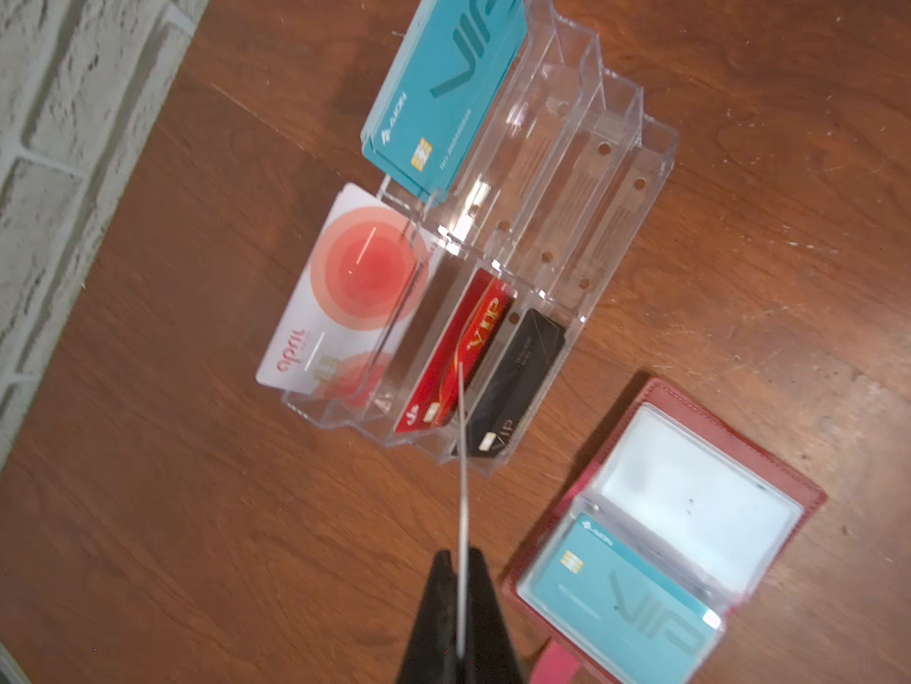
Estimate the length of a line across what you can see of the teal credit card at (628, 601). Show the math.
Actual size ≈ 6.0 cm
Edges: (589, 652), (655, 567)
Size in the image = √((655 - 589)² + (652 - 567)²) = 108 px
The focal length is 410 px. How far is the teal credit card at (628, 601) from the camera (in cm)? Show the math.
Distance from the camera = focal length · actual size / size in the image = 410 · 6.0 / 108 = 22.8 cm
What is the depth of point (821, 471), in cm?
22.0
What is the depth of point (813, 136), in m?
0.220
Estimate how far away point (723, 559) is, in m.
0.222
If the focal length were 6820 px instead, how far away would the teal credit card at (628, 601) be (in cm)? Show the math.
Distance from the camera = focal length · actual size / size in the image = 6820 · 6.0 / 108 = 378.9 cm
